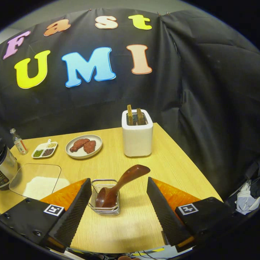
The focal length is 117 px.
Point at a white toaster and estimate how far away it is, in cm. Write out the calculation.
Pixel: (137, 135)
Edge pixels: (122, 133), (152, 132)
Apparent size = sqrt((152 - 122)**2 + (133 - 132)**2) = 30 px
Physical size ~ 11.5 cm
Distance from the camera = focal length * physical size / apparent size = 117 * 11.5 / 30 = 44.9 cm
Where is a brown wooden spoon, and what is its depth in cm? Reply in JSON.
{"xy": [121, 182], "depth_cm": 22.2}
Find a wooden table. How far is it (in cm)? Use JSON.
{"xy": [175, 169], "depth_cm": 39.4}
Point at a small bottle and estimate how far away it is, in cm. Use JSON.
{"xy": [19, 140], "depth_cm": 52.1}
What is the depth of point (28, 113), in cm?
70.9
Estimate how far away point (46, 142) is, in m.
0.696
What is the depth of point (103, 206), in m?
0.227
